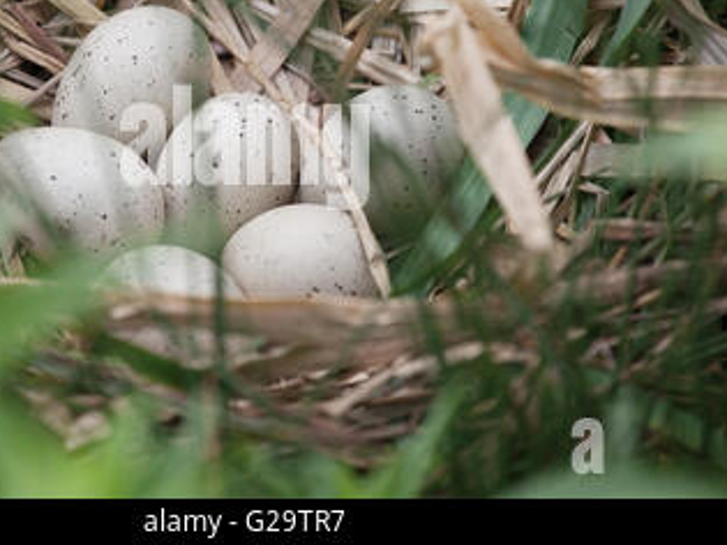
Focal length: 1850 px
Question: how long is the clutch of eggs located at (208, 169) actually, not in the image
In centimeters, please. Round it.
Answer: 13

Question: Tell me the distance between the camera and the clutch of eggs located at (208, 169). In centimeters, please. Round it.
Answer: 55

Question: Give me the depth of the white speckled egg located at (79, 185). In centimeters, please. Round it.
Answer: 54

